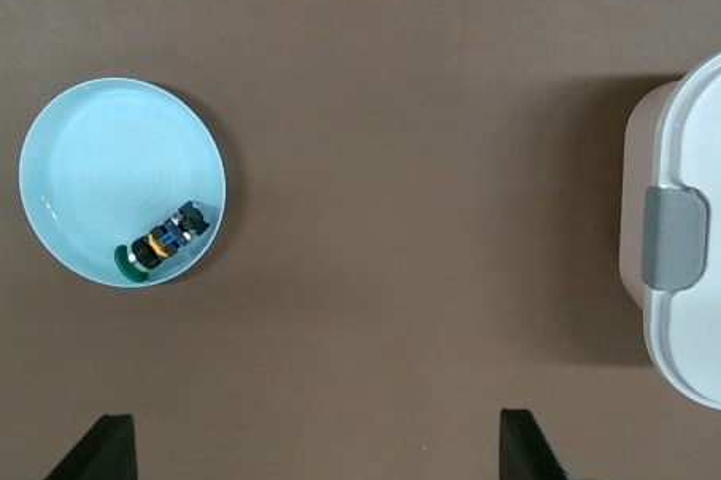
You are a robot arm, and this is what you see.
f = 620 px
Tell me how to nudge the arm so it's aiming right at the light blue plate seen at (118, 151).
Left 20.6 cm; up 6.2 cm.
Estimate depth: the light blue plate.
54.5 cm.
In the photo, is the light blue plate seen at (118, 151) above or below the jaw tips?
Above.
